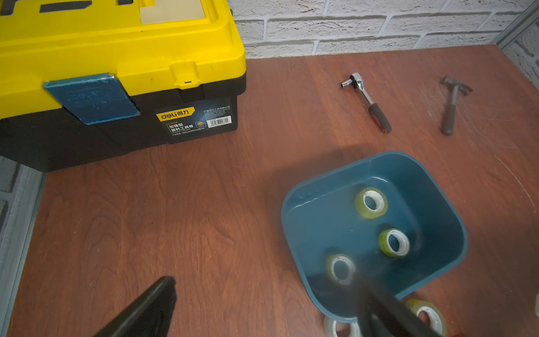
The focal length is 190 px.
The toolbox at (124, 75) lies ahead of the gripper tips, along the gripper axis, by sixteen centimetres.
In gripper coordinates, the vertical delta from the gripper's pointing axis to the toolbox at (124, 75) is eight centimetres up.
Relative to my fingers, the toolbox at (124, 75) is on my left.
